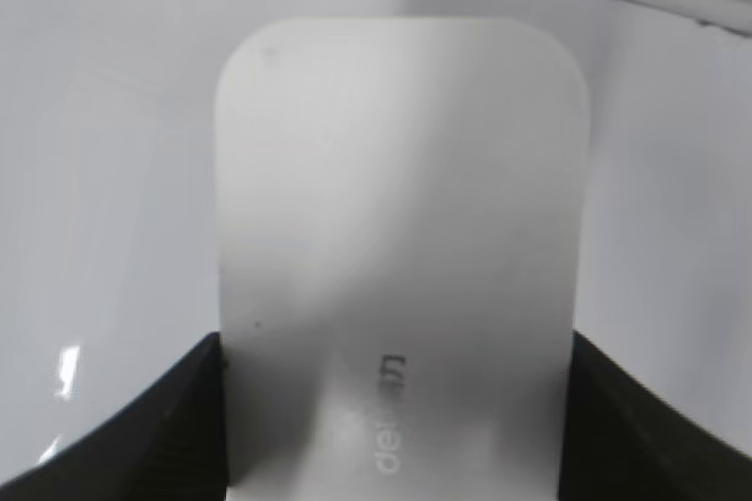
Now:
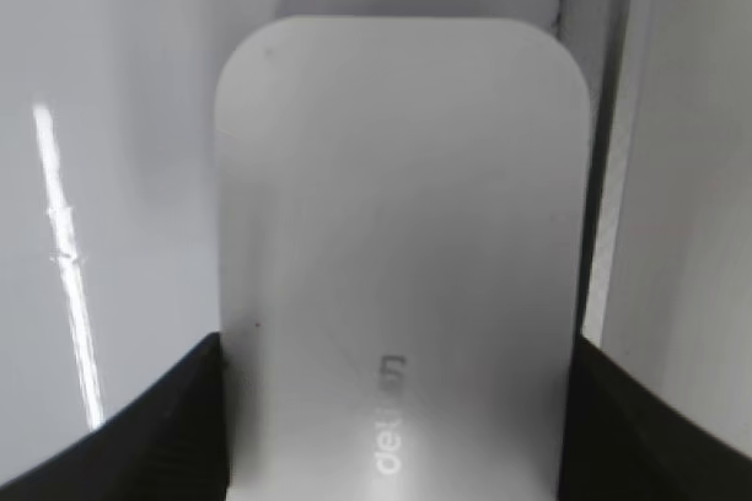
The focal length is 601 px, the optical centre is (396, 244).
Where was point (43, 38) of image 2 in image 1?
[646, 321]
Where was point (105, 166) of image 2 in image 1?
hidden
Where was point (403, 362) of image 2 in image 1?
moved
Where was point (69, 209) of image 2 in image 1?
hidden
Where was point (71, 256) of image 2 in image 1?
hidden
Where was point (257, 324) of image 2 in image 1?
moved
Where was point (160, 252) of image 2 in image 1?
hidden
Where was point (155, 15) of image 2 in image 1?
[724, 330]
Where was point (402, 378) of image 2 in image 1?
moved
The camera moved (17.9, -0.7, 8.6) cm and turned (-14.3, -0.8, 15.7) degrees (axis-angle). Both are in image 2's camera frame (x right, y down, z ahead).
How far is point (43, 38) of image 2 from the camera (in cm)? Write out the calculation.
Match in image 1: (646, 321)
Lens distortion: small
Corrected for the turn = (646, 321) rotated by (14.3, 0.8, -15.7) degrees = (650, 99)
Shift in x = 650 − 43 = 607 px
Pixels from centre = 650 − 396 = 254 px
Depth = (focal length × move right − pixels from centre × move ahead) ÷ shift = (601 × 17.9 − 254 × 8.6) ÷ 607 = (10757.9 − 2184.4) ÷ 607 = 8573.5 ÷ 607 = 14.1 cm
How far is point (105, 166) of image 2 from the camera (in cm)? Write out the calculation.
Match in image 1: hidden, so can't triangulate
Depth by eye ≈ 15.2 cm
